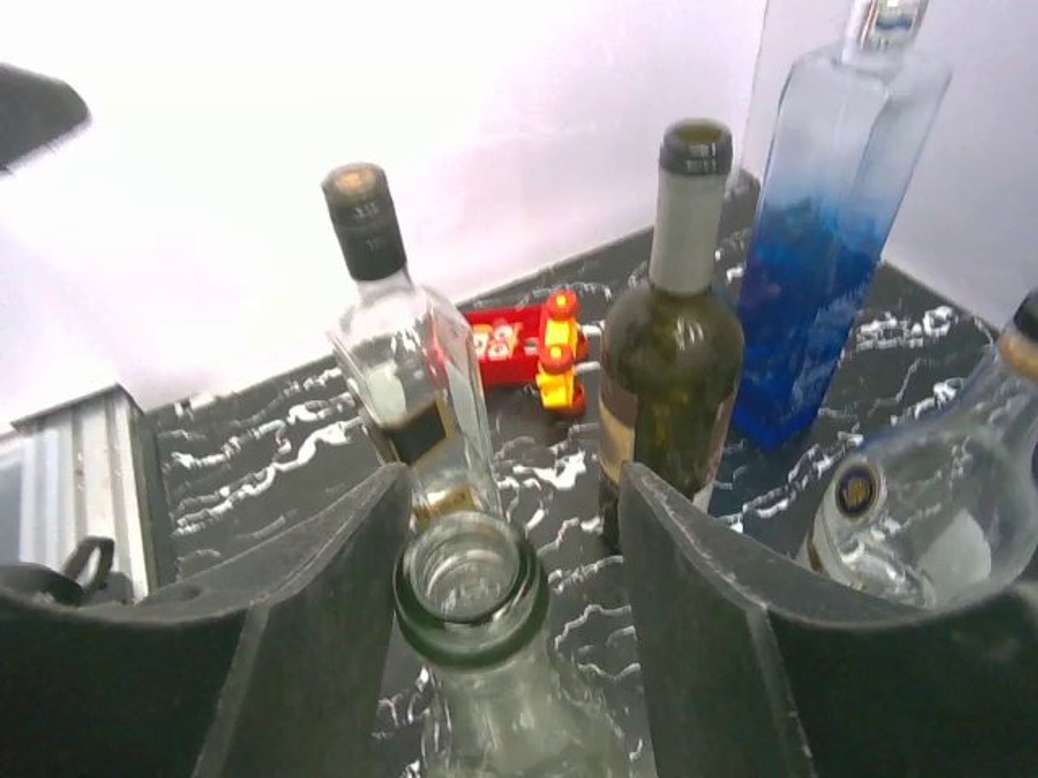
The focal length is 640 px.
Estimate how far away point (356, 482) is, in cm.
51.0
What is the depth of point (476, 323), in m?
0.588
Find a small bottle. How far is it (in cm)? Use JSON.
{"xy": [863, 96], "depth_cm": 30.8}
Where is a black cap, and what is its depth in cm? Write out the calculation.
Position in the image: (359, 198)
Endpoints: (349, 166), (380, 278)
Apparent span = sqrt((380 - 349)**2 + (278 - 166)**2) = 116 px
Real span ~ 5.1 cm
Distance from the camera = focal length * real span / apparent span = 640 * 5.1 / 116 = 28.1 cm
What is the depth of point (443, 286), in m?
0.695
